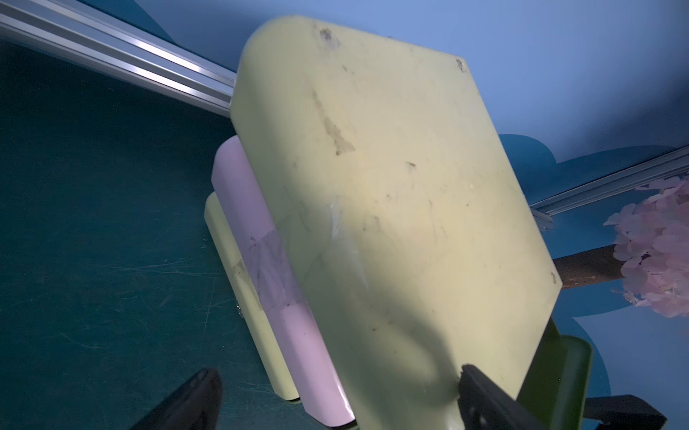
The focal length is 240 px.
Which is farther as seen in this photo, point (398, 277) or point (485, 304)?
point (485, 304)

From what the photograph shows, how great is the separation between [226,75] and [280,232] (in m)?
0.204

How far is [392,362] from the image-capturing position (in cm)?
9.3

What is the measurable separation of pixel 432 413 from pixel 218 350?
0.226 metres

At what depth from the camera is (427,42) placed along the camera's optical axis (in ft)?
0.853

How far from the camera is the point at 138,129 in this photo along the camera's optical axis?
0.867 ft

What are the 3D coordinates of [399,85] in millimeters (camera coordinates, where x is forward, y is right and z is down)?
(130, 31, -71)

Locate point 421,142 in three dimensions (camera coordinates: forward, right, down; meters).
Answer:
(0.128, 0.043, -0.042)

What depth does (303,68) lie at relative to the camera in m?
0.097

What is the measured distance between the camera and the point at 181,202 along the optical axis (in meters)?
0.265

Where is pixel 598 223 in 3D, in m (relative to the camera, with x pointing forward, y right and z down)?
(0.576, 0.618, -0.010)

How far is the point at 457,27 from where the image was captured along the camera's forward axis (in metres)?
0.247

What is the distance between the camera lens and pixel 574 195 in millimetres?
602

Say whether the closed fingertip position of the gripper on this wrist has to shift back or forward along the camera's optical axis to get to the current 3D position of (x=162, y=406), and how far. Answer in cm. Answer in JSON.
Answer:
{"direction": "back", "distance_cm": 2.6}

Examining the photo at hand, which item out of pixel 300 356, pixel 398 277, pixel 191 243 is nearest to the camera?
pixel 398 277

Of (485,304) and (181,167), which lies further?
(181,167)

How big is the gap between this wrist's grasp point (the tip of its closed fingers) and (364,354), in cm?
1.0

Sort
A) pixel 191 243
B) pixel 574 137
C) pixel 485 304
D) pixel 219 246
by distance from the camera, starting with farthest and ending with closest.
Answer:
pixel 574 137 > pixel 191 243 > pixel 219 246 > pixel 485 304

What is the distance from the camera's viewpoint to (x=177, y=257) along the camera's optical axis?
24.9 cm

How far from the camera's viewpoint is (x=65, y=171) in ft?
0.728

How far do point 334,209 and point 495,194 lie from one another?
12.8cm

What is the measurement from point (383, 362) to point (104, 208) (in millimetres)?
285

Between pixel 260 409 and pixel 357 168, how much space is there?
264 millimetres

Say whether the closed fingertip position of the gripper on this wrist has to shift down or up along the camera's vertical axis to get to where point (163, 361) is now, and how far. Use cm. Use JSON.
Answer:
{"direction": "down", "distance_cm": 6.5}

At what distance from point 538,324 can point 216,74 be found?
32.4 cm

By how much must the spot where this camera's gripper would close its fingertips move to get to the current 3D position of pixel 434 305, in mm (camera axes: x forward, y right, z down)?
(4, 38, -20)
